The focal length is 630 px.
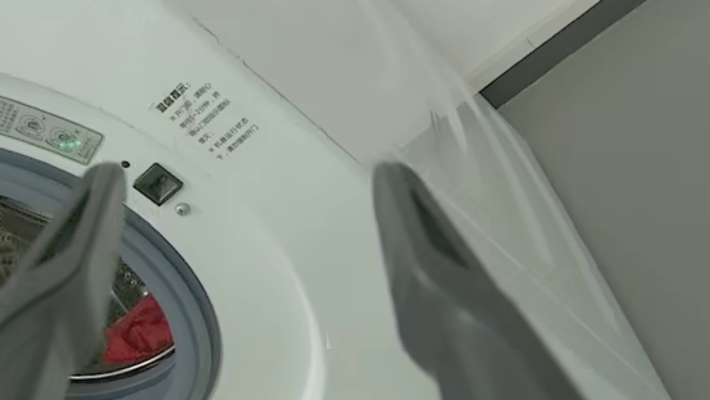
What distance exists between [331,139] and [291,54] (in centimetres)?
6.7

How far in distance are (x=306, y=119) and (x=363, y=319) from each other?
14.7 cm

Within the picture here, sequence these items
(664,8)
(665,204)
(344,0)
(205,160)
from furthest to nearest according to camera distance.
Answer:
(664,8) > (665,204) > (344,0) > (205,160)

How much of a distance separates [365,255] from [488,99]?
69.0 centimetres

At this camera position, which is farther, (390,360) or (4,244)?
(4,244)

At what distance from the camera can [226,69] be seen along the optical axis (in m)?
0.294

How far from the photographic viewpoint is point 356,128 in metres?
0.369

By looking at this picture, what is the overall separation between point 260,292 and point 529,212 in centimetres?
31.8

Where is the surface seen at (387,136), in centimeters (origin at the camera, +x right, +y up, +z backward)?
(1.9, 4.1, -40.7)

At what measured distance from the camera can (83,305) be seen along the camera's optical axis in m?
0.084

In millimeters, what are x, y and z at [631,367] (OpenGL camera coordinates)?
(215, -131, -555)

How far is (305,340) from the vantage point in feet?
1.441

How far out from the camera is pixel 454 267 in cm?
9.0

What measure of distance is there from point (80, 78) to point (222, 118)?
73 mm

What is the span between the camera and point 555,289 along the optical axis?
20.34 inches

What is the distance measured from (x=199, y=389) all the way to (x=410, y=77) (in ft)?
1.087

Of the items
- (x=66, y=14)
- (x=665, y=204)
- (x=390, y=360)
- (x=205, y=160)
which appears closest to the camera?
(x=66, y=14)

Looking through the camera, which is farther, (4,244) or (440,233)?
(4,244)

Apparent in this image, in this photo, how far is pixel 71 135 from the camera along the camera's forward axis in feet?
1.083

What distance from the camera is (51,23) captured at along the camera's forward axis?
27.0cm

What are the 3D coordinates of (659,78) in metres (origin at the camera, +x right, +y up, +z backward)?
(0.368, 0.151, -0.838)

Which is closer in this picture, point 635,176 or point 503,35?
point 635,176

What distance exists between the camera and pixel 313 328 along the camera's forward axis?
1.343ft
